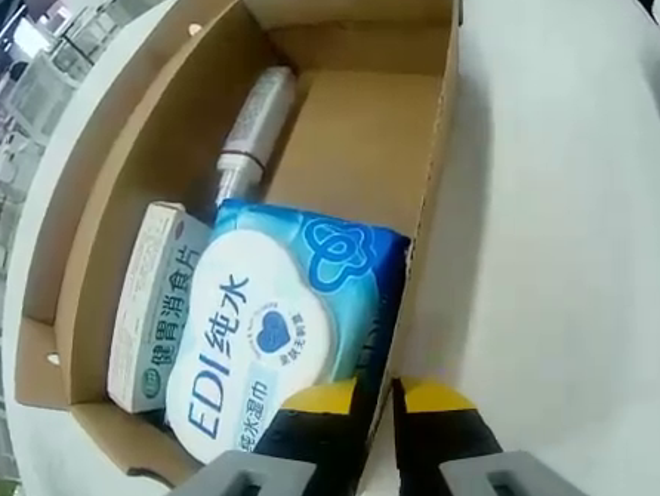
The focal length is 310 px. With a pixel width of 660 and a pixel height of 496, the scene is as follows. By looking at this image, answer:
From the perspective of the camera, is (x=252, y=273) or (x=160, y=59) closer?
(x=252, y=273)

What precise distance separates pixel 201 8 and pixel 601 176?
329 mm

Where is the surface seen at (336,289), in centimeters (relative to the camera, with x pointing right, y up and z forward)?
(0.2, -1.6, 12.2)

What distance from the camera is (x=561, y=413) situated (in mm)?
118

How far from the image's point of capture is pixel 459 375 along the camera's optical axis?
144 millimetres

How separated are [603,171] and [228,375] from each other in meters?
0.244

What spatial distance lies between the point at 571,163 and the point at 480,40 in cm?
13.6

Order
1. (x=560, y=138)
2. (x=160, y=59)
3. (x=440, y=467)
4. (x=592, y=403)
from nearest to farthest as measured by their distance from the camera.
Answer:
(x=440, y=467)
(x=592, y=403)
(x=560, y=138)
(x=160, y=59)

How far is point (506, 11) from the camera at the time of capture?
7.96 inches

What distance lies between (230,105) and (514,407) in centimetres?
25.9

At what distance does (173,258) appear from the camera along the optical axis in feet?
0.499

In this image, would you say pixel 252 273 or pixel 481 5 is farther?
pixel 481 5

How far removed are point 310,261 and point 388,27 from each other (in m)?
0.162

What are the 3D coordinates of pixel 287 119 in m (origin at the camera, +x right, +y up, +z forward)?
(-0.035, 0.098, 0.225)

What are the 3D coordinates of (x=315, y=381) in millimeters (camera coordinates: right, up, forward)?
(-6, -49, 107)

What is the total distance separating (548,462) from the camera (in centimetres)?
11.1

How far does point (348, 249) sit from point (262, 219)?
44 mm

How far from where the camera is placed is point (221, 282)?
0.130m

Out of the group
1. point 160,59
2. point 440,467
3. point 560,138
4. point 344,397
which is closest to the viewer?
point 440,467

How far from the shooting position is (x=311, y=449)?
0.068 m

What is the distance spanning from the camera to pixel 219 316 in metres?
0.125

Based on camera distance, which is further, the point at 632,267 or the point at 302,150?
the point at 302,150

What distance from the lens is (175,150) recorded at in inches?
6.60
